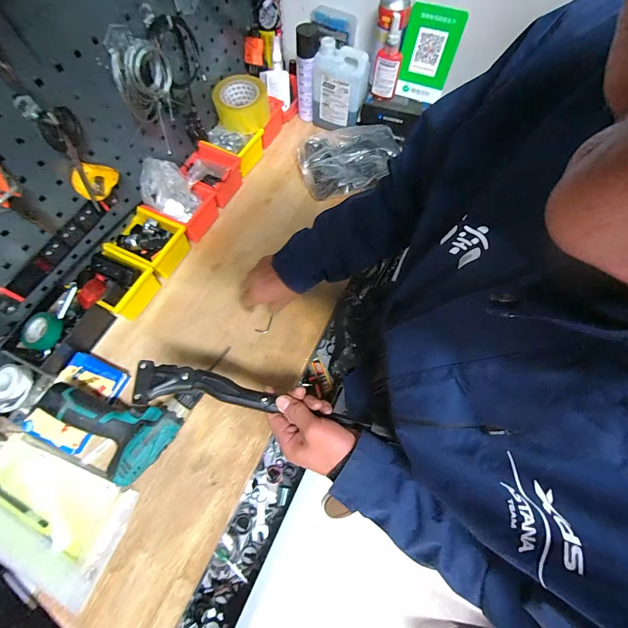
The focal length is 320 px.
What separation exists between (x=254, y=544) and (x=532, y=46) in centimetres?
78.7

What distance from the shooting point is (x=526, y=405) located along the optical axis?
208 mm

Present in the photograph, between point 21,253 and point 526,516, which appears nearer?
point 526,516

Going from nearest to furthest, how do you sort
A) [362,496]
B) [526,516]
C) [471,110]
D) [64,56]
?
[526,516]
[471,110]
[362,496]
[64,56]

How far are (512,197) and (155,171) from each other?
60.9cm

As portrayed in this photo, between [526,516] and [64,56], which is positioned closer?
[526,516]

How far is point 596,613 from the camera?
0.545 ft

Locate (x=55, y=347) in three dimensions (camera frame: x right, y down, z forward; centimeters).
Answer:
(-44.3, 5.8, 54.3)

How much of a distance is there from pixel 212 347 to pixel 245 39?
723 mm

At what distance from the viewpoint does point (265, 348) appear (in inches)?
23.86

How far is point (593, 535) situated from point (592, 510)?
1.5 cm

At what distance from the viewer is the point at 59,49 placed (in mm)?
449

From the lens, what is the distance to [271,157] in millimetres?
799

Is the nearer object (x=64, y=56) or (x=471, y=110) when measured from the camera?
(x=471, y=110)

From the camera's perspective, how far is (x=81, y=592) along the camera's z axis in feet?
1.448

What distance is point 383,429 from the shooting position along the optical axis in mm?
412

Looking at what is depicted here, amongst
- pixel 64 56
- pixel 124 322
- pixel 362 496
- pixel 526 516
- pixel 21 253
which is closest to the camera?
pixel 526 516

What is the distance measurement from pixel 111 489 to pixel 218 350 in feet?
0.878

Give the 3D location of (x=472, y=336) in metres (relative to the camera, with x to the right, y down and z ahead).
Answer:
(0.122, 0.018, 0.243)

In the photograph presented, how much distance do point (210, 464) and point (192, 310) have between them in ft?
0.951

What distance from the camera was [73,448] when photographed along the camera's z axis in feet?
1.672

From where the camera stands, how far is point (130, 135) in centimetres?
60.8

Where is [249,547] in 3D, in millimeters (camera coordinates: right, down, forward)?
(-123, 444, 602)
